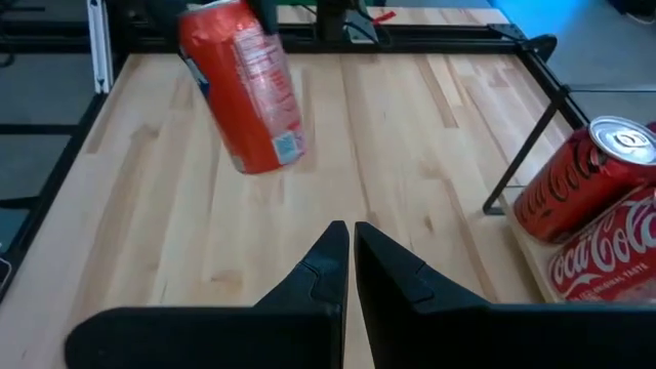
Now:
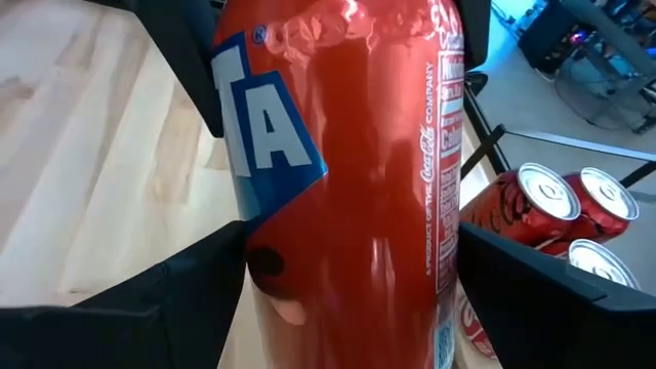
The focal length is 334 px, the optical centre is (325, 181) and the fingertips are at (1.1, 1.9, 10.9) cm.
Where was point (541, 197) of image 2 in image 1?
[618, 147]
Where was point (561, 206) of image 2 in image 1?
[643, 153]
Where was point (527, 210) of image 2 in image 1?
[603, 161]
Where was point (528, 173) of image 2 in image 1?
[602, 126]
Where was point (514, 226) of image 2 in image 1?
[592, 178]
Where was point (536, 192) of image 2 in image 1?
[612, 142]
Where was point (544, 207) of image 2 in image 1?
[622, 156]
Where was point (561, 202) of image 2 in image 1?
[643, 149]
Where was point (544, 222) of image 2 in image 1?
[625, 171]
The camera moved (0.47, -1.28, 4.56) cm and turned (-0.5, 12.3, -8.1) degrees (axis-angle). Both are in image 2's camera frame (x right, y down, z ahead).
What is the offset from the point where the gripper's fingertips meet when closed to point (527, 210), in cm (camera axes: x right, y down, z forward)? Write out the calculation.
Same point in image 1: (603, 161)
Lens distortion: small, but the parallax is too slight for a reliable depth
Depth by eye ≈ 25.0 cm
Right of the camera ≈ 15.3 cm
Down from the camera ≈ 2.2 cm
Offset = (right, down, depth) - fingertips = (15.3, 2.2, 25.0) - (1.1, 1.9, 10.9) = (14.2, 0.3, 14.1) cm
If I closed now, would that point be between the fingertips? no
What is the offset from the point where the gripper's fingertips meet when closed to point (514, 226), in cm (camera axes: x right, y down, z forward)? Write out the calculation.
Same point in image 1: (592, 178)
Lens distortion: small, but the parallax is too slight for a reliable depth
Depth by eye ≈ 25.9 cm
Right of the camera = (x - centre x) × depth / focal length = (514 - 325) × 25.9 / 334 = 14.7 cm
Down from the camera = (y - centre y) × depth / focal length = (226 - 181) × 25.9 / 334 = 3.5 cm
Offset = (right, down, depth) - fingertips = (14.7, 3.5, 25.9) - (1.1, 1.9, 10.9) = (13.6, 1.6, 15.0) cm
If I closed now, would that point be between the fingertips? no
